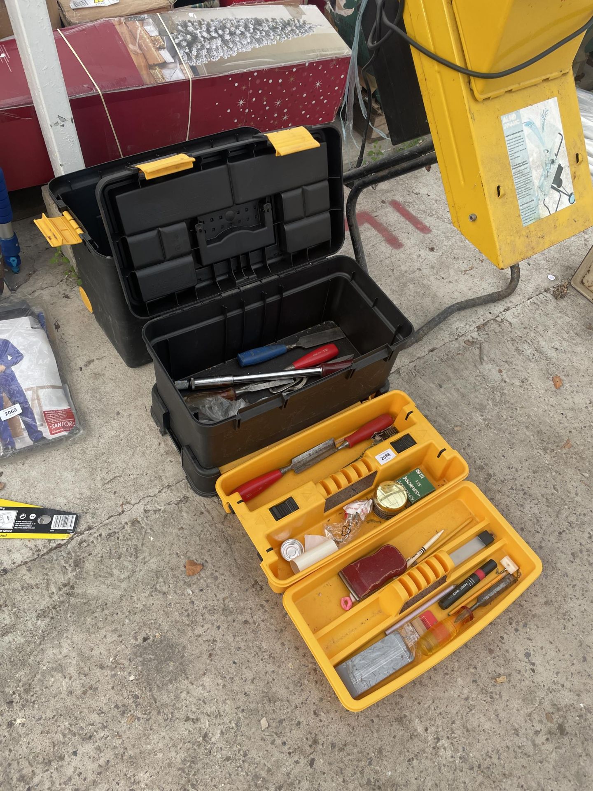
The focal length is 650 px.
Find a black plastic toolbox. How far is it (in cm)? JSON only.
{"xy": [242, 281], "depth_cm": 109.8}
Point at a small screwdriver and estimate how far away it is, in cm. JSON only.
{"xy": [461, 617], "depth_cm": 98.9}
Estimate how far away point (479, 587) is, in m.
1.011
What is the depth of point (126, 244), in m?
0.984
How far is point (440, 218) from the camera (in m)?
1.617
